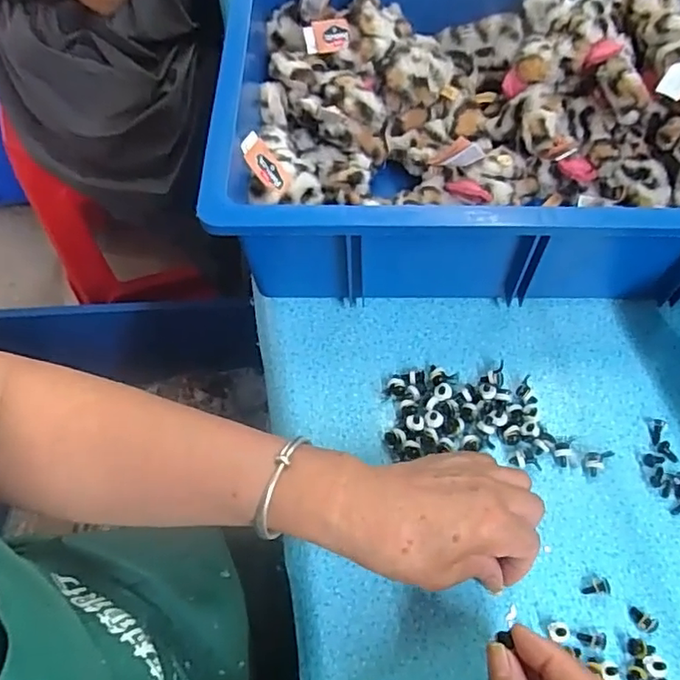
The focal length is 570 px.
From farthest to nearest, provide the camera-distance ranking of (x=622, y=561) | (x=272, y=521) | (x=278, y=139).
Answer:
(x=278, y=139)
(x=622, y=561)
(x=272, y=521)

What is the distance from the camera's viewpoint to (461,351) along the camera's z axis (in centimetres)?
44.6

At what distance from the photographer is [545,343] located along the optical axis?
0.445 meters

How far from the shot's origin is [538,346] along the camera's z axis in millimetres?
444

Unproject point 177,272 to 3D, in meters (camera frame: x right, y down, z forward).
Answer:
(-0.306, -0.126, 1.143)

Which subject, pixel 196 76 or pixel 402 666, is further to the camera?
pixel 196 76

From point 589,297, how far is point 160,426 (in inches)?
13.72

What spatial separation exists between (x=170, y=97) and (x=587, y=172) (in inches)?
22.38

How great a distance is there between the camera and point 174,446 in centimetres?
32.2

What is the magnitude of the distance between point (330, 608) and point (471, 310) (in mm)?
251

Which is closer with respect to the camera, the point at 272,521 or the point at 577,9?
the point at 272,521

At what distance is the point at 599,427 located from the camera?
406mm

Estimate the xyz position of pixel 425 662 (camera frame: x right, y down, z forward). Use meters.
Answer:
(0.053, 0.200, 0.336)

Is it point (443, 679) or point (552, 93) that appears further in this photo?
point (552, 93)

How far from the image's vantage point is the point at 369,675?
0.335 m

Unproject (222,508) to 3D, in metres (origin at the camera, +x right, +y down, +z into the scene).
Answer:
(-0.064, 0.094, 0.319)

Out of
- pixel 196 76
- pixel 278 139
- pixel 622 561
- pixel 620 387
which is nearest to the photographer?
pixel 622 561

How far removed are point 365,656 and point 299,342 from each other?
230 millimetres

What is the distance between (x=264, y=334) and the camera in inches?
18.47

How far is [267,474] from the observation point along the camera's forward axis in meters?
0.315

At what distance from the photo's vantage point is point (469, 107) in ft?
1.701

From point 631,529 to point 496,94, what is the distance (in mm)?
399

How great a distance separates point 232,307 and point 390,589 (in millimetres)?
707
